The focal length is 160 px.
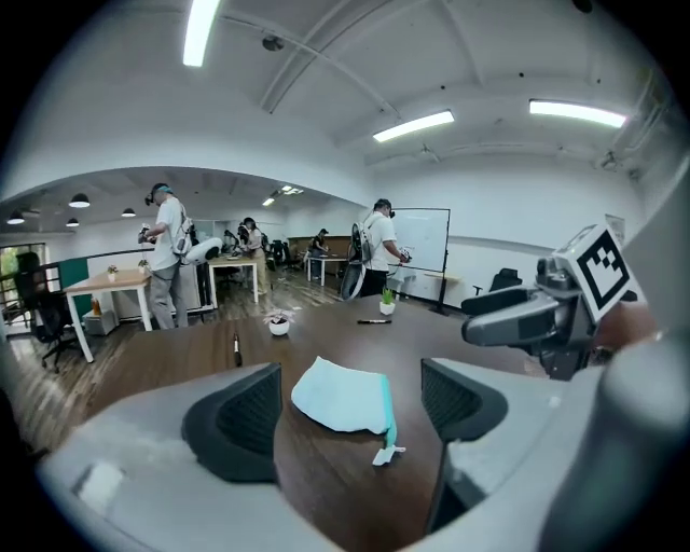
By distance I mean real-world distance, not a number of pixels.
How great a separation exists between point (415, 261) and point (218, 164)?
10.461 ft

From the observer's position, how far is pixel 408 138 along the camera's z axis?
2266 mm

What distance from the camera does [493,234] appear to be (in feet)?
7.046

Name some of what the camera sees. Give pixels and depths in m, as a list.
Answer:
- pouch (340, 395): 0.249 m

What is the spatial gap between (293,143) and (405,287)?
139.88 inches

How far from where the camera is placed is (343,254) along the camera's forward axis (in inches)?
175.16

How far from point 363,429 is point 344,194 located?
140.60 inches

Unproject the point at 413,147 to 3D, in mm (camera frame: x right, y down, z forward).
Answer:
(1198, -2542, 2468)

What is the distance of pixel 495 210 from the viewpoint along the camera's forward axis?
2.058 m

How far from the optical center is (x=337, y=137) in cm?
267.2

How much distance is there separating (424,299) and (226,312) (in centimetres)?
356.5

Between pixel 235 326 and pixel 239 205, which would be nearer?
pixel 235 326

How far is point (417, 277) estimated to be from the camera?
327.6cm

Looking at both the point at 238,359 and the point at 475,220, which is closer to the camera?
the point at 238,359

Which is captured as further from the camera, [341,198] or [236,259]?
[341,198]

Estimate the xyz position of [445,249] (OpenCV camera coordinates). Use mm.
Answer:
(1294, -421, 2007)

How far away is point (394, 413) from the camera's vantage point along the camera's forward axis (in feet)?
0.788

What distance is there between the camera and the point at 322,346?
0.440m
